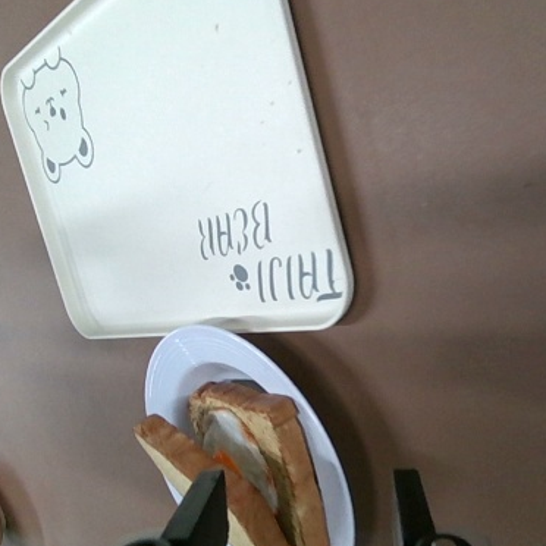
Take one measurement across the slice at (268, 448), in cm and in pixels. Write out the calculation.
True size ≈ 12.2 cm
Edge pixels: (215, 384), (325, 516)
Size in the image = √((325 - 215)² + (516 - 384)²) = 172 px
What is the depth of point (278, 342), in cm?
40.0
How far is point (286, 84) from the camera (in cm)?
33.0
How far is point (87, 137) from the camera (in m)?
0.48
